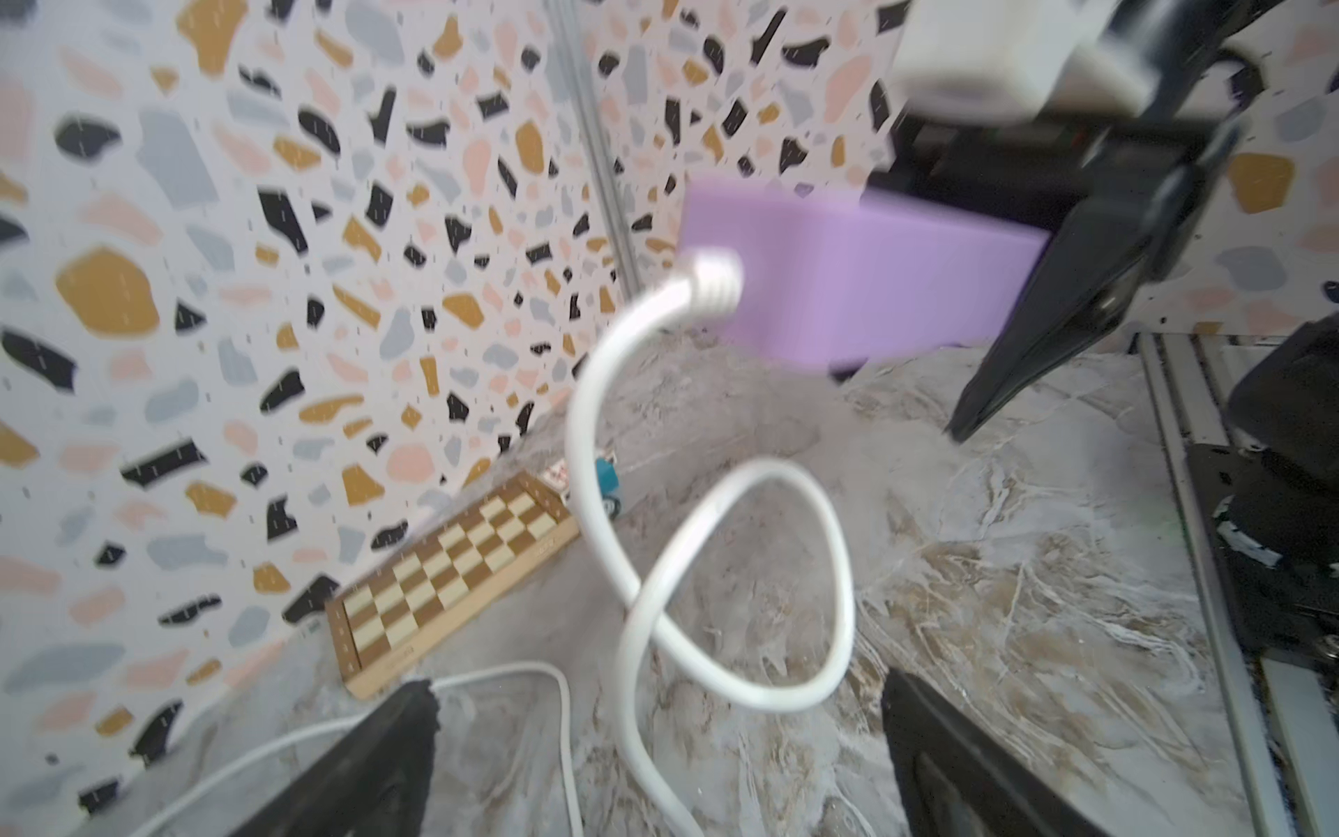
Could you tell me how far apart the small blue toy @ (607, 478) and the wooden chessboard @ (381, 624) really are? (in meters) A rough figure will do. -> 0.26 m.
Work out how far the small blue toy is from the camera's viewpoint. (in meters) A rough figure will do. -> 0.55 m.
